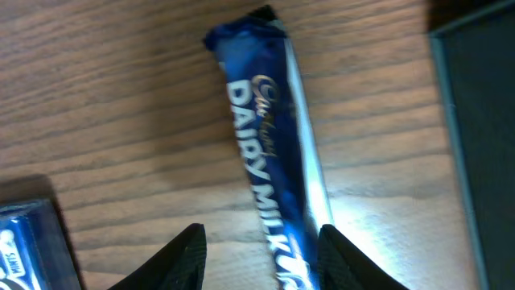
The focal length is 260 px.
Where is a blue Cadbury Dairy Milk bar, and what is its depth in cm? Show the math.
Position in the image: (249, 43)
Edge pixels: (240, 19), (316, 263)
Size in pixels = √((316 - 240)² + (263 - 19)²) = 256 px
True size ≈ 10.4 cm
Distance from the camera = focal length × true size / size in pixels = 260 × 10.4 / 256 = 10.6 cm
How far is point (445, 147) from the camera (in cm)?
13.0
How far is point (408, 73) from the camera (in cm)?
12.4
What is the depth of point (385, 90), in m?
0.125
